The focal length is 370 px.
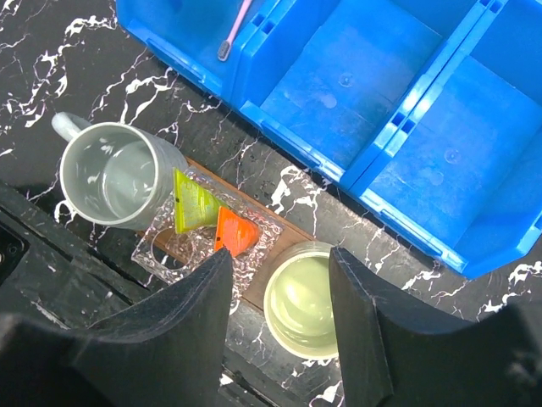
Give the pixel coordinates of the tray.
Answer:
[292,231]

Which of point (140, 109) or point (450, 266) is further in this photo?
point (140, 109)

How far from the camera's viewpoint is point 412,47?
42.9cm

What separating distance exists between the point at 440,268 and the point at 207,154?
303 millimetres

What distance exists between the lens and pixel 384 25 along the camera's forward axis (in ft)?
1.420

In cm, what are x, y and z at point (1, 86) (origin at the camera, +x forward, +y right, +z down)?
(46.2, -33.1, -14.4)

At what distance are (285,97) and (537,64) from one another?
27.0 cm

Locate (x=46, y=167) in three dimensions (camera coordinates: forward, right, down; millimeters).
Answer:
(451, -271, -43)

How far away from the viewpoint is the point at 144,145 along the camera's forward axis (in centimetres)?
40.6

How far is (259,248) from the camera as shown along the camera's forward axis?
31.9cm

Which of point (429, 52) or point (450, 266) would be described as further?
point (429, 52)

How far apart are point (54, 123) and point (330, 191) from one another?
287 mm

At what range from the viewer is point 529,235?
0.301 metres

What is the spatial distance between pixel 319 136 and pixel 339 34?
0.412 feet

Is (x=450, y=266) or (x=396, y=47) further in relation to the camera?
(x=396, y=47)

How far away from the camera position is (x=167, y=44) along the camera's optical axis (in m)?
0.392

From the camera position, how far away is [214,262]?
0.408ft

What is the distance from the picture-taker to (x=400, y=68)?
0.428 meters
